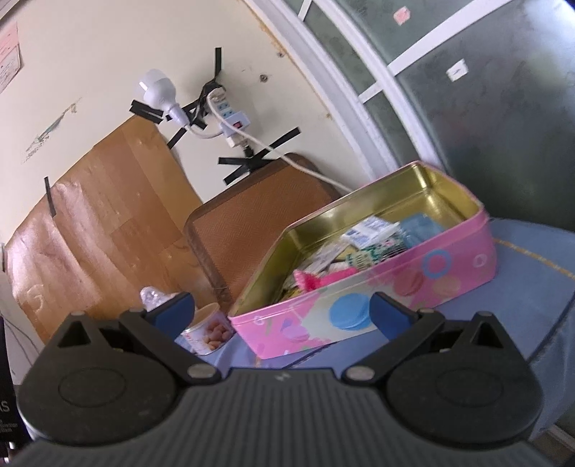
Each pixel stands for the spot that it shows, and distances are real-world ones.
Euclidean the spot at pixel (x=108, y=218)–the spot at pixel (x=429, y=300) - 685 millimeters
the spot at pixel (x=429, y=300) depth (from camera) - 206 millimeters
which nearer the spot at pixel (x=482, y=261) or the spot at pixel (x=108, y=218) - The spot at pixel (x=482, y=261)
